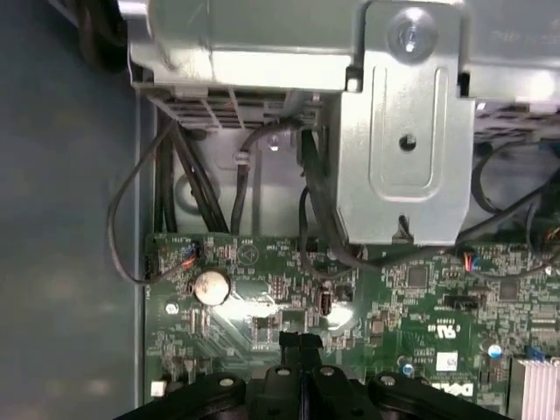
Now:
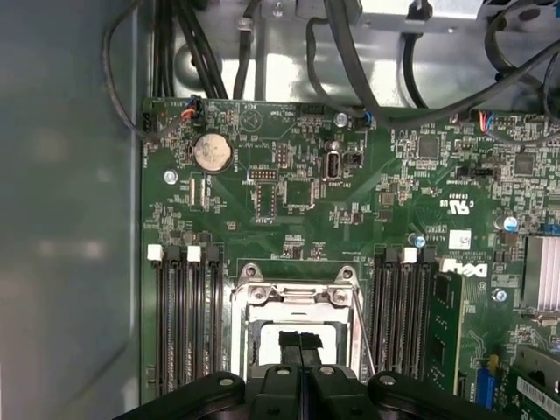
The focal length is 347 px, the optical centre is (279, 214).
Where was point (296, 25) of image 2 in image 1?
[291, 156]
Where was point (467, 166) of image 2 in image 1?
[454, 294]
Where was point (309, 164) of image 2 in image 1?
[303, 294]
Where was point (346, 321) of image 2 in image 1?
out of view
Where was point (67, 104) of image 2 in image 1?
[77, 309]
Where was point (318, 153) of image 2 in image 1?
[312, 284]
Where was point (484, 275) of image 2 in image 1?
[470, 394]
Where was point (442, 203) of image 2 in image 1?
[430, 328]
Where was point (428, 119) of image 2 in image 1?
[416, 256]
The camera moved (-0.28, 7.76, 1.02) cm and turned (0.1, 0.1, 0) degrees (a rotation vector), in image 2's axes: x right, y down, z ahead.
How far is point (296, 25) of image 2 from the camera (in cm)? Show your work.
Match in image 1: (291, 156)
Lens distortion: small
Corrected for the turn = (291, 156) rotated by (-0.1, -0.1, 0) degrees = (290, 157)
Shift in y = 157 - 25 = 132 px
Pixels from centre = 157 - 214 = -57 px
Depth = (focal length * move down - pixels from centre * move ahead) / shift = (347 * 7.76 - (-57) * 1.02) / 132 = (2692.72 - (-58.14)) / 132 = 2750.86 / 132 = 20.8 cm
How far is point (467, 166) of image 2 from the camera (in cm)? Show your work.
Match in image 1: (454, 294)
Lens distortion: small
Corrected for the turn = (454, 294) rotated by (-0.1, -0.1, 0) degrees = (453, 295)
Shift in y = 295 - 166 = 129 px
Pixels from centre = 295 - 214 = 81 px
Depth = (focal length * move down - pixels from centre * move ahead) / shift = (347 * 7.76 - 81 * 1.02) / 129 = (2692.72 - 82.62) / 129 = 2610.1 / 129 = 20.2 cm
